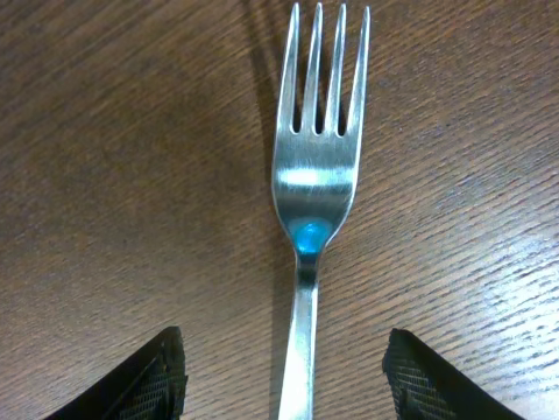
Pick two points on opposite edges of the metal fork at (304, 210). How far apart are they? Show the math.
Physical span ≈ 2.2 cm
Endpoints: (275, 207), (347, 215)
Span in pixels = sqrt((347 - 275)^2 + (215 - 207)^2) = 72 px
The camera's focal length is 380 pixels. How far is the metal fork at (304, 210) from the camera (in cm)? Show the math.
Depth = focal length * physical span / span in pixels = 380 * 2.2 / 72 = 11.6 cm
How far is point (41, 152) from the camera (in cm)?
12.4
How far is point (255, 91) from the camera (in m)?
0.115
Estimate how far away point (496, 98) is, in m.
0.110
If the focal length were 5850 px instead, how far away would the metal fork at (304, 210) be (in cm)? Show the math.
Depth = focal length * physical span / span in pixels = 5850 * 2.2 / 72 = 178.8 cm
